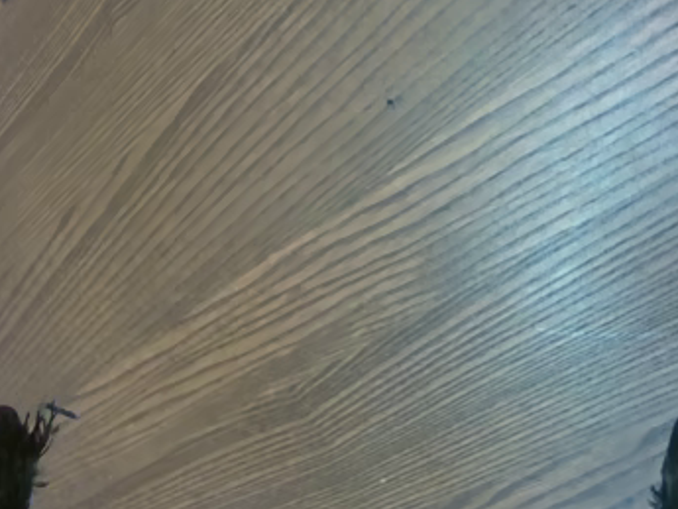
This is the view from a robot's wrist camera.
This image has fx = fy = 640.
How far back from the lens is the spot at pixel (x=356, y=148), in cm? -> approximately 34.4 centimeters
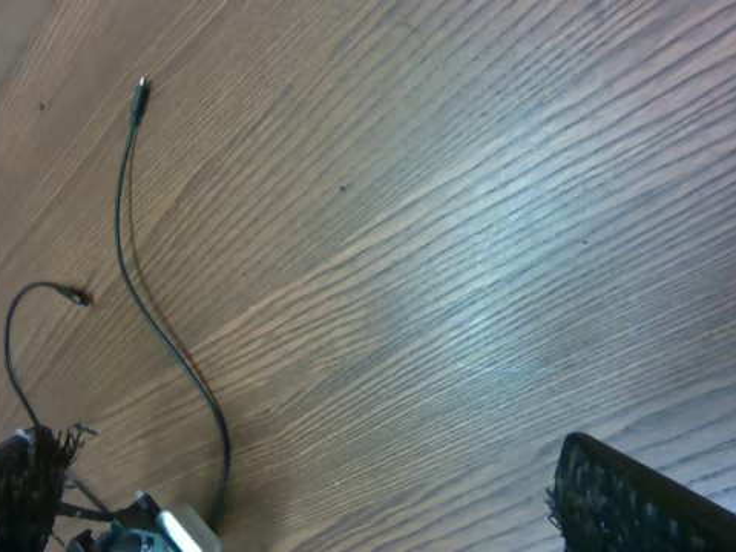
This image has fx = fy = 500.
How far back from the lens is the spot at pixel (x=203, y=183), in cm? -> approximately 38.6 centimeters
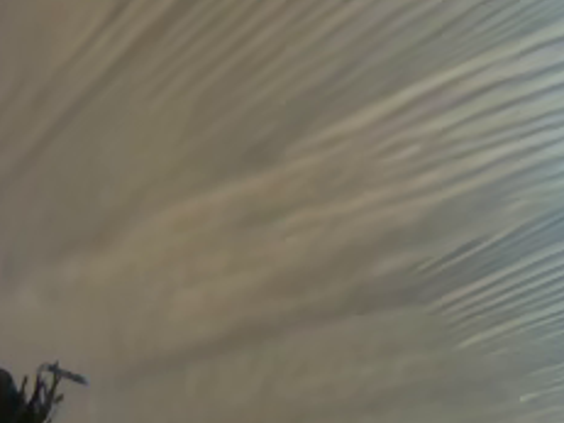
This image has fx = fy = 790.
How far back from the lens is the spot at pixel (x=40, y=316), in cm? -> approximately 54.7 centimeters
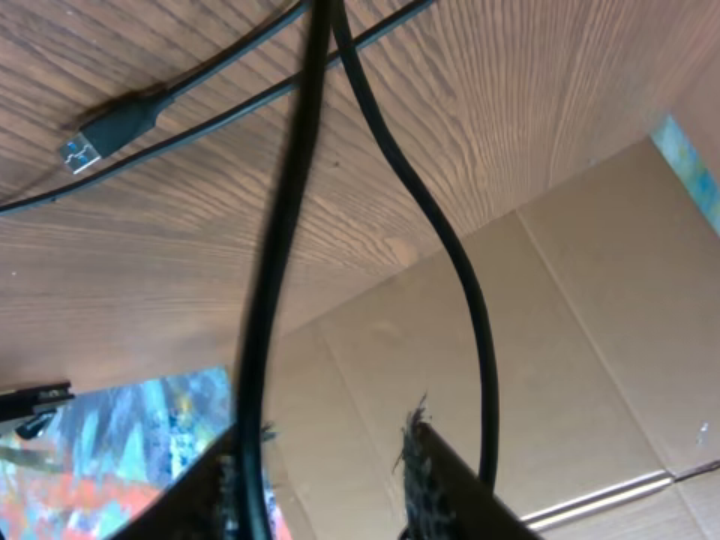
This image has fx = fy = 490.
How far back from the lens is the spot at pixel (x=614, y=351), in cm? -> approximately 73.2 centimeters
